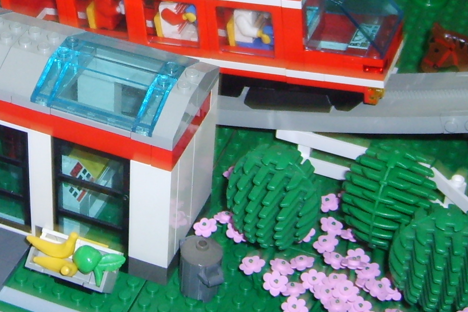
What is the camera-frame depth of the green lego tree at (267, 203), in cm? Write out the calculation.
Edge pixels: (276, 143), (276, 250)
Real span parallel to the image plane ≈ 4.0 cm
Span in pixels = 250 − 143 = 107 px
Focal length ≈ 1210 px
Depth = focal length × real span ÷ span in pixels = 1210 × 4.0 ÷ 107 = 45.2 cm
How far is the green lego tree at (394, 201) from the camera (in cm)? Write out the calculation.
Edge pixels: (429, 165), (357, 240)
Real span parallel to the image plane ≈ 3.9 cm
Span in pixels = √((429 − 357)² + (240 − 165)²) = 104 px
Depth = focal length × real span ÷ span in pixels = 1210 × 3.9 ÷ 104 = 45.4 cm
